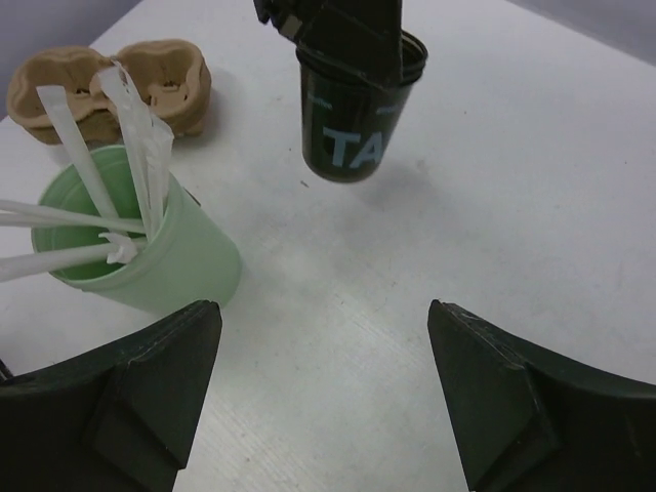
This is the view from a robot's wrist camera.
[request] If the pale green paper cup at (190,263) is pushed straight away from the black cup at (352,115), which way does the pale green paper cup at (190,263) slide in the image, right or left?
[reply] Left
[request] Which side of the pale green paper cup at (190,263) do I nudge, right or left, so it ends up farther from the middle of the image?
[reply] Right
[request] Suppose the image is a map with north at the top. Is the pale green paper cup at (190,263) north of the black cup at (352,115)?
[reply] No
